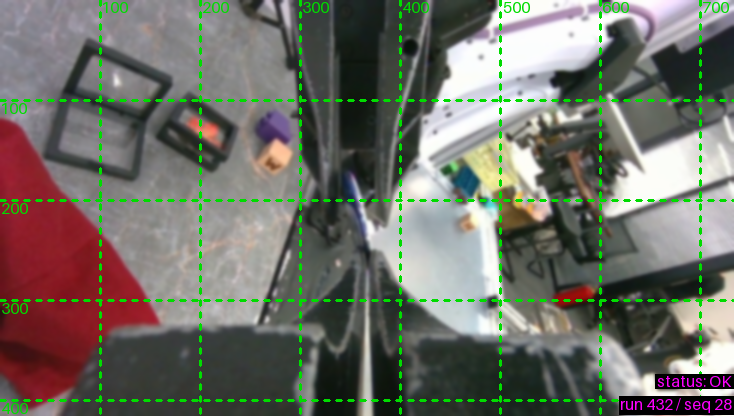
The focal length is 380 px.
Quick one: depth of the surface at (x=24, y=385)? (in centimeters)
24.4
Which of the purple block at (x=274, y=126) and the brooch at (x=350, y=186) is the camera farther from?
purple block
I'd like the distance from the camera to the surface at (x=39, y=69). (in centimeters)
33.6
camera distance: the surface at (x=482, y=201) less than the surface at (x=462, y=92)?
No
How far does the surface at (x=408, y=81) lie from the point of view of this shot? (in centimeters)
16.8
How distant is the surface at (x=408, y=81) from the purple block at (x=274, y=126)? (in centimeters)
36.5
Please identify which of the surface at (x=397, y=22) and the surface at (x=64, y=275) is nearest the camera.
surface at (x=397, y=22)
